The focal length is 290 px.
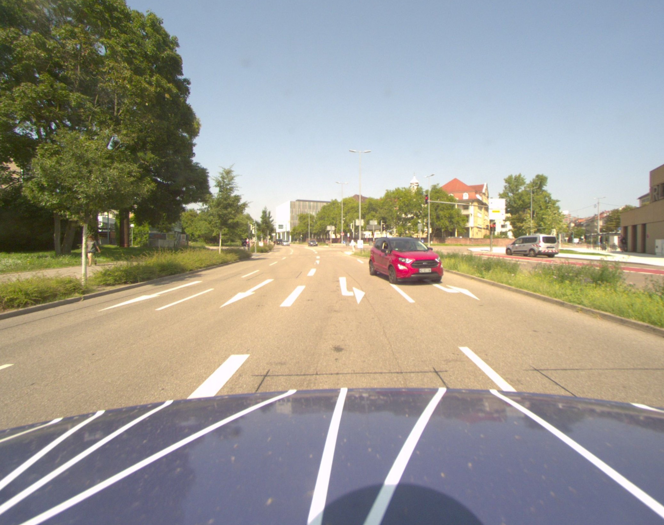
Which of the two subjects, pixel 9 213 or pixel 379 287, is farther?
pixel 9 213

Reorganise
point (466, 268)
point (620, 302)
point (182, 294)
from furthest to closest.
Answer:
point (466, 268) → point (182, 294) → point (620, 302)

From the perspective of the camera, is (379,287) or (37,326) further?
(379,287)

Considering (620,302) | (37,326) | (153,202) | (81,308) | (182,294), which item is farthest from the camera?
(153,202)

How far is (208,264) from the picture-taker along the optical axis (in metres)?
17.0

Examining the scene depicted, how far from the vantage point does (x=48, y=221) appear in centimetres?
2539

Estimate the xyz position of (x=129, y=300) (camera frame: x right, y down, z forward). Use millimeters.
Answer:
(-6091, 1111, 9179)

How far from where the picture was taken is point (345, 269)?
16055 mm

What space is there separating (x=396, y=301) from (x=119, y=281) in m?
9.81

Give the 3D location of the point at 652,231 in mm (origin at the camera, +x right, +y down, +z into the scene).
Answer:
(28709, -2825, 24623)

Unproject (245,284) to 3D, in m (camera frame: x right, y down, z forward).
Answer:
(-3.41, 0.82, 11.87)

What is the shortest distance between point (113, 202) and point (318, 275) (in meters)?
8.21

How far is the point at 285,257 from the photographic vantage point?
2688 cm

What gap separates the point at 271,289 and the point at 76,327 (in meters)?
5.06

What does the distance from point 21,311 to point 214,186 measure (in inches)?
582

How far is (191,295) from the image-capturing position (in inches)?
381

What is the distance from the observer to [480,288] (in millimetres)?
9173

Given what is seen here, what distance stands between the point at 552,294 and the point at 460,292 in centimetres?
240

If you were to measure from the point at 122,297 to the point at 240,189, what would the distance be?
1291cm

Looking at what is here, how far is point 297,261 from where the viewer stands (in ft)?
73.8

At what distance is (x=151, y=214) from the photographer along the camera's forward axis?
23.5 metres

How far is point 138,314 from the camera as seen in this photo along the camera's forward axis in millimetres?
7482

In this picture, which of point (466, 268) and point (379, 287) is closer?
point (379, 287)
